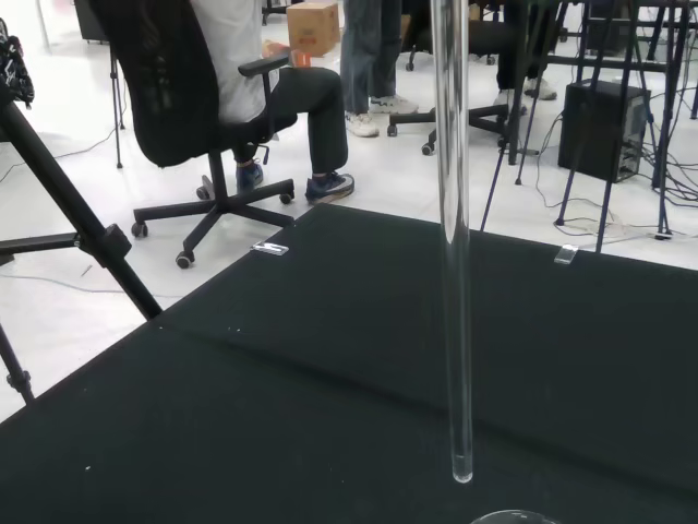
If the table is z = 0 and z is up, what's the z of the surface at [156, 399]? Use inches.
0.0
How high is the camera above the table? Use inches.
14.4
